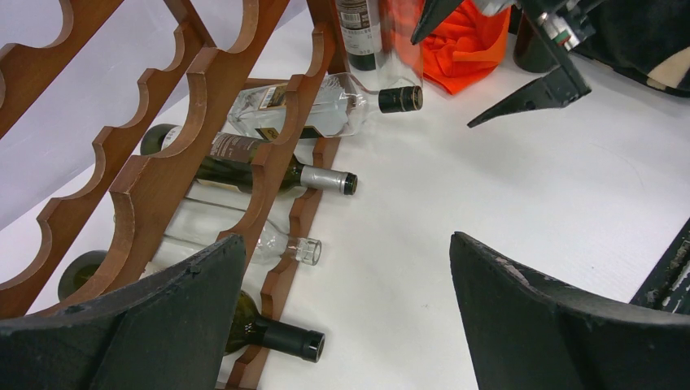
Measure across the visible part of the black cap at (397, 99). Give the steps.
Physical span ≈ 5.2 cm
Edge pixels: (378, 102), (422, 97)
Span in pixels = √((422 - 378)² + (102 - 97)²) = 44 px
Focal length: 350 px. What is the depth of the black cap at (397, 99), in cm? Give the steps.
Depth = focal length × physical span / span in pixels = 350 × 5.2 / 44 = 41.4 cm
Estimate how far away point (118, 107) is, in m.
0.596
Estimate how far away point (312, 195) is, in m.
0.449
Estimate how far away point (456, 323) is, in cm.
37.0
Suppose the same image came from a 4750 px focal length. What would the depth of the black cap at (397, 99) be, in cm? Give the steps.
Depth = focal length × physical span / span in pixels = 4750 × 5.2 / 44 = 561.4 cm
